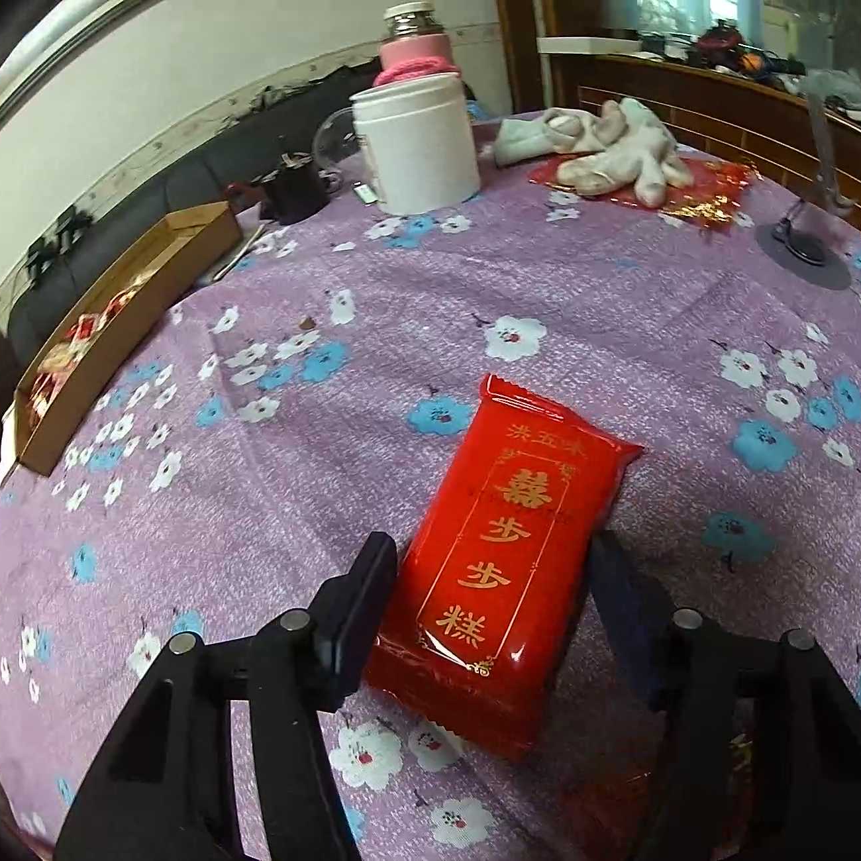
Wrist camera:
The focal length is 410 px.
Measured across, the red snack packet comes to 0.05 meters.
Along the camera's viewing axis, the desk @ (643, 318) is 0.17 meters out.
From the viewpoint of this photo, the red snack packet is 0.11 meters away.
